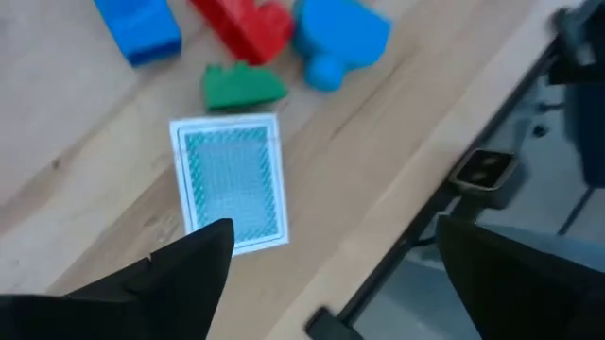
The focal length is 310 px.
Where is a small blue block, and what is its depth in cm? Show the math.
Location: (341, 34)
Edges: (294, 45), (385, 45)
Apparent size = 385 - 294 = 91 px
Physical size: about 6.1 cm
Distance = focal length * physical size / apparent size = 310 * 6.1 / 91 = 20.8 cm
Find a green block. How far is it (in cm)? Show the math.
Location: (244, 85)
Edges: (202, 88), (280, 80)
Apparent size = sqrt((280 - 202)^2 + (88 - 80)^2) = 78 px
Physical size: about 4.4 cm
Distance = focal length * physical size / apparent size = 310 * 4.4 / 78 = 17.5 cm
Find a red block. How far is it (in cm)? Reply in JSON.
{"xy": [255, 28], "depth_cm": 17.4}
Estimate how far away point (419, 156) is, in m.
0.271
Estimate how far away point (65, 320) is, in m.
0.042
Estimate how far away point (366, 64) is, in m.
0.205
